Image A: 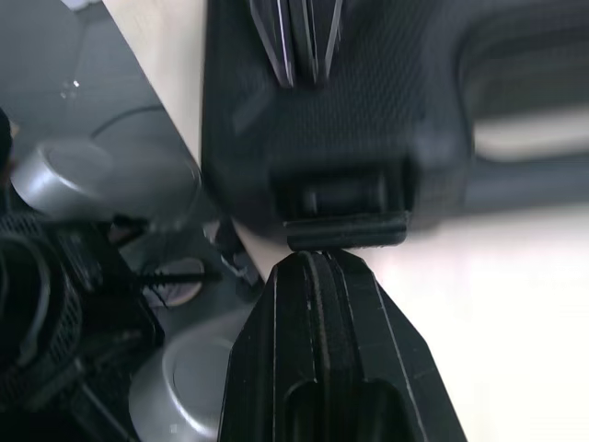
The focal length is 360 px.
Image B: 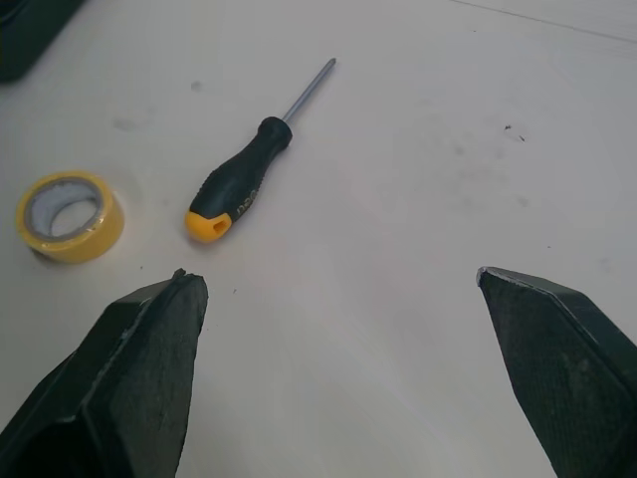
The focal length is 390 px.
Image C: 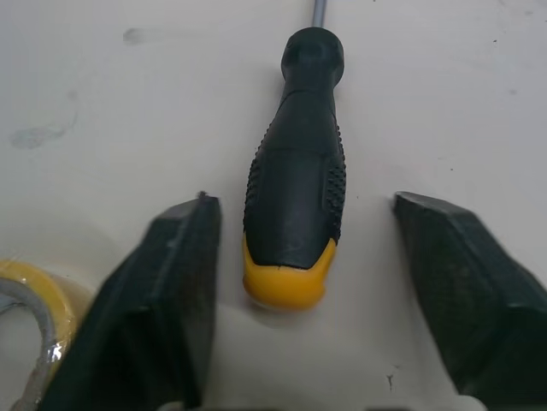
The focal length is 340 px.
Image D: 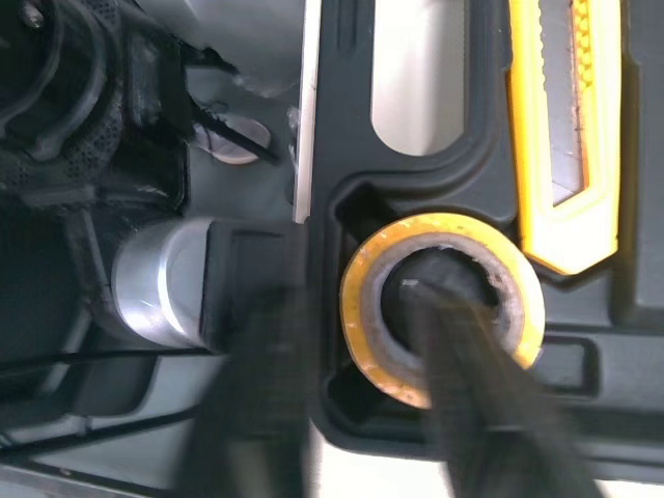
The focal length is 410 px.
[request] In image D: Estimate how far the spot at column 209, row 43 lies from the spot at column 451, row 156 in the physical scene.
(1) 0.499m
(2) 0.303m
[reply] (2)
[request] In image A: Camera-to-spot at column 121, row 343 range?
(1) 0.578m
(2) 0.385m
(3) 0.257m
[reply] (3)
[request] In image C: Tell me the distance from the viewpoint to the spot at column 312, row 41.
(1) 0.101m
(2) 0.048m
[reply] (1)
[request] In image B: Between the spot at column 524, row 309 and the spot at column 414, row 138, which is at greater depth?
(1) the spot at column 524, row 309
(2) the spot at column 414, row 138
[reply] (2)
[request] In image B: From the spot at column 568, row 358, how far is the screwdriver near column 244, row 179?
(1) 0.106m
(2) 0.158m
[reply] (2)
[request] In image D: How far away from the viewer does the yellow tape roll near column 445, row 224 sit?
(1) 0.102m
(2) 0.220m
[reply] (1)
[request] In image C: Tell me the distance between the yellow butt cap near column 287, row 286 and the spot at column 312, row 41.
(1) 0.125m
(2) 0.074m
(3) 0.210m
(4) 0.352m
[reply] (2)
